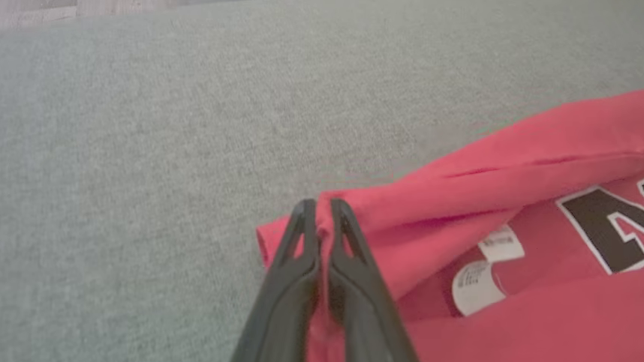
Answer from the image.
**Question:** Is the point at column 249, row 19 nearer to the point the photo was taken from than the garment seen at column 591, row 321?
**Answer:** No.

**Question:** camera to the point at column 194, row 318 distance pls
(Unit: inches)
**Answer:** 5.3 inches.

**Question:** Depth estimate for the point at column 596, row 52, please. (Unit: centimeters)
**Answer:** 28.1 centimeters.

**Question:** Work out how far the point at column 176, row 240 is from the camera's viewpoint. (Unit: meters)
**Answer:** 0.150 meters.

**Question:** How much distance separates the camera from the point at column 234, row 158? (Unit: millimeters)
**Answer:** 178 millimeters.

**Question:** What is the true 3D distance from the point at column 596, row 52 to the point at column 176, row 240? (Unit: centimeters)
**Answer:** 32.8 centimeters.

